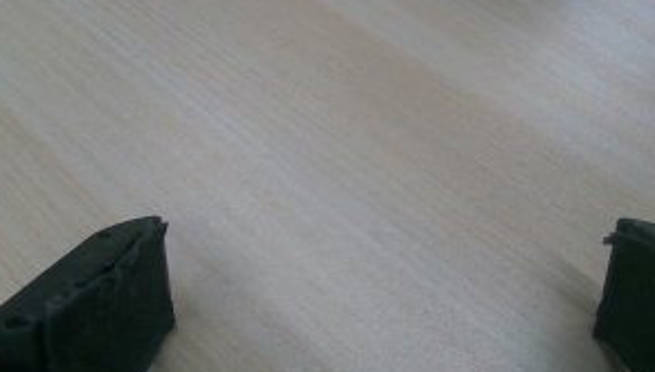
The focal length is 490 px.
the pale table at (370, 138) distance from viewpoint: 122mm
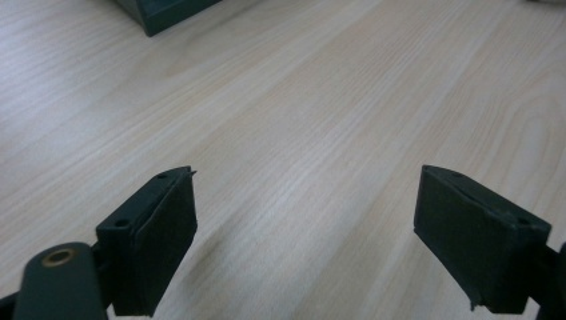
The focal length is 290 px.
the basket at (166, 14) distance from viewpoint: 191mm
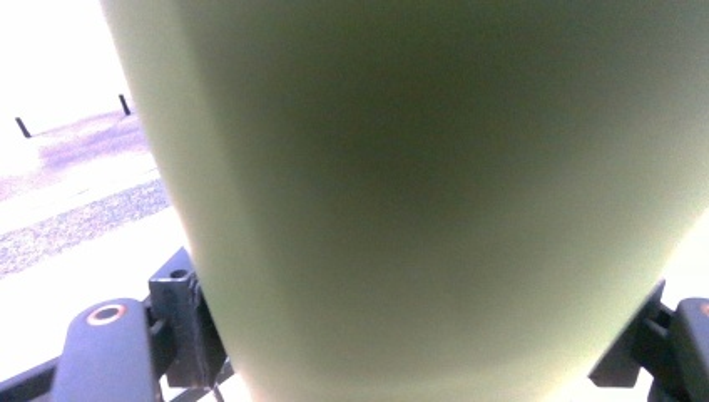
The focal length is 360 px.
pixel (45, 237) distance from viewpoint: 1179mm
